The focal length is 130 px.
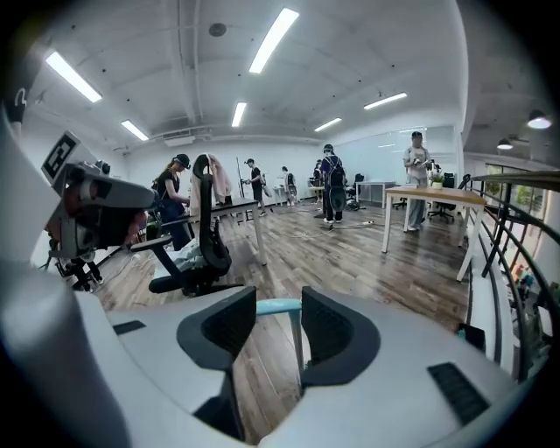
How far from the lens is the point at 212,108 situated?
3.033m

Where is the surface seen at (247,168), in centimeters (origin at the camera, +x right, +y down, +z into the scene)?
(-127.8, -206.0, 478.8)

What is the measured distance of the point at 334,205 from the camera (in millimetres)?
2431

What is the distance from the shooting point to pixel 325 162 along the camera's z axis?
2.362 m

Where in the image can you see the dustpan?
(272, 307)

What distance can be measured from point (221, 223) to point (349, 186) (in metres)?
4.633

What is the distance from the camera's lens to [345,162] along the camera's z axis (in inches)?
195.62

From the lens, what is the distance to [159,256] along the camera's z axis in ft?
1.800

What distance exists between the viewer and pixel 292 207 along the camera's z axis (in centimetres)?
480.4

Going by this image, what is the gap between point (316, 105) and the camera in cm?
384.0

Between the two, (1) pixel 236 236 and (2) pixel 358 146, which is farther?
(2) pixel 358 146

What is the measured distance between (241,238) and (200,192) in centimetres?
191.9

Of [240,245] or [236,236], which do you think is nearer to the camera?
[240,245]

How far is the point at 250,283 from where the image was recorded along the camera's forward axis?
4.049 ft

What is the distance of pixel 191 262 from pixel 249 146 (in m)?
5.118

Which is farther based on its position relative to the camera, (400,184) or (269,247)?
(400,184)

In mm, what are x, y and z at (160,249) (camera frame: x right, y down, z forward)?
(-633, 146, 550)

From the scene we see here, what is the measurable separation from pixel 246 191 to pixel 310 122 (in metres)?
4.194
